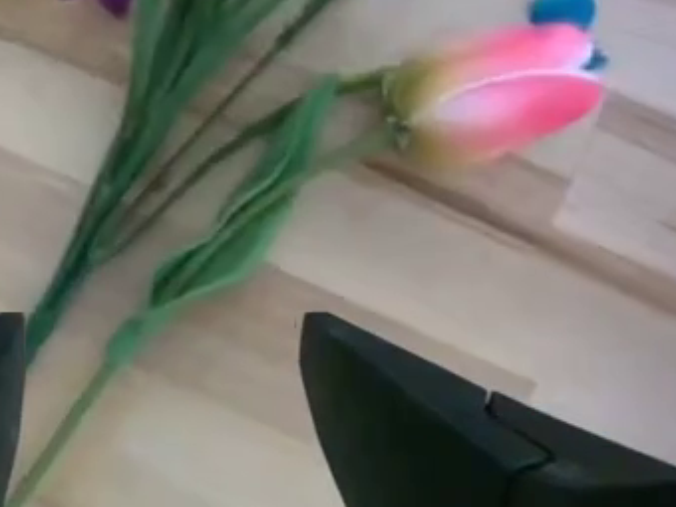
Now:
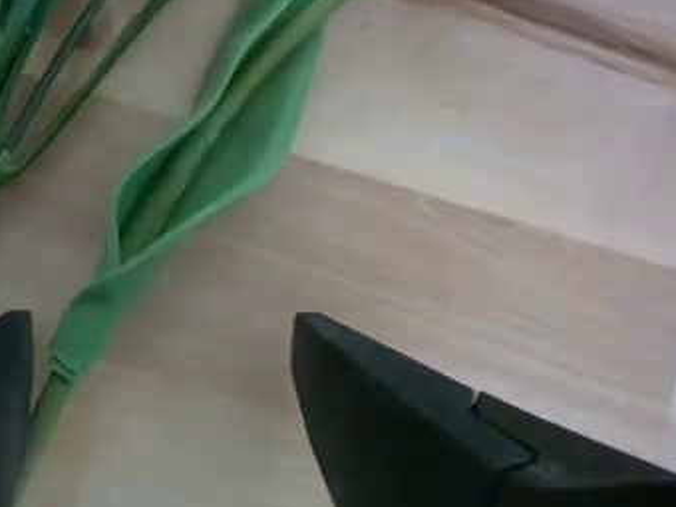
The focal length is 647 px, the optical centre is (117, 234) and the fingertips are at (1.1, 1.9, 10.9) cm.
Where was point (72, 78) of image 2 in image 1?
[148, 206]
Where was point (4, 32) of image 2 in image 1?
[113, 181]
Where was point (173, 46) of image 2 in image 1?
[211, 196]
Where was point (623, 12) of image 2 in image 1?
[507, 205]
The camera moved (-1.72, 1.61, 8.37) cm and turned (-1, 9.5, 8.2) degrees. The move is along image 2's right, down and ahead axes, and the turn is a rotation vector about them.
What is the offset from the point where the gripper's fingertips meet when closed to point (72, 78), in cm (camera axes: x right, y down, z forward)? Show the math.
In image 1: (148, 206)
Lens distortion: small
Corrected for the turn = (148, 206) rotated by (1, -9.5, -8.2) degrees = (36, 198)
Parallax in y = 198 - 78 = 120 px
Pixels from centre = 198 - 234 = -36 px
Depth = (focal length * move down - pixels from centre * move ahead) / parallax = (647 * 1.61 - (-36) * 8.37) / 120 = (1041.67 - (-301.32)) / 120 = 1342.99 / 120 = 11.2 cm
Right of the camera = (x - centre x) * depth / focal length = (72 - 117) * 11.2 / 647 = -0.8 cm
Down from the camera = (y - centre y) * depth / focal length = (78 - 234) * 11.2 / 647 = -2.7 cm
Offset = (right, down, depth) - fingertips = (-0.8, -2.7, 11.2) - (1.1, 1.9, 10.9) = (-1.9, -4.6, 0.3) cm
If I closed now, would that point be between the fingertips? no
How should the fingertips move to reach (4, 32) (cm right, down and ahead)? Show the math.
In image 1: (113, 181)
Lens distortion: small
Corrected for the turn = (113, 181) rotated by (1, -9.5, -8.2) degrees = (-4, 178)
Parallax in y = 178 - 32 = 146 px
Pixels from centre = 178 - 234 = -56 px
Depth = (focal length * move down - pixels from centre * move ahead) / parallax = (647 * 1.61 - (-56) * 8.37) / 146 = (1041.67 - (-468.72)) / 146 = 1510.39 / 146 = 10.3 cm
Right of the camera = (x - centre x) * depth / focal length = (4 - 117) * 10.3 / 647 = -1.8 cm
Down from the camera = (y - centre y) * depth / focal length = (32 - 234) * 10.3 / 647 = -3.2 cm
Offset = (right, down, depth) - fingertips = (-1.8, -3.2, 10.3) - (1.1, 1.9, 10.9) = (-2.9, -5.1, -0.6) cm
If I closed now, would that point be between the fingertips? no
